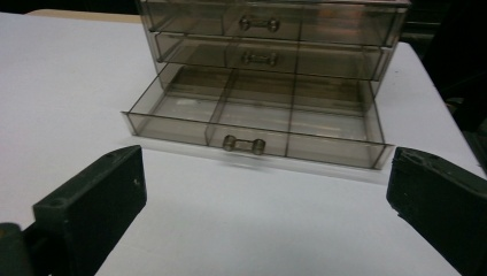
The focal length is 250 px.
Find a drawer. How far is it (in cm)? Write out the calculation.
Position in the image: (256, 112)
Opposite edges: (141, 97), (379, 126)
Size in the image = √((379 − 141)² + (126 − 97)²) = 240 px
True size ≈ 23.6 cm
Depth = focal length × true size / size in the image = 250 × 23.6 / 240 = 24.6 cm
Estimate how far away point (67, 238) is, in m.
0.056
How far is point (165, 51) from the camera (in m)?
0.261
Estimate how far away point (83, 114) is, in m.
0.270
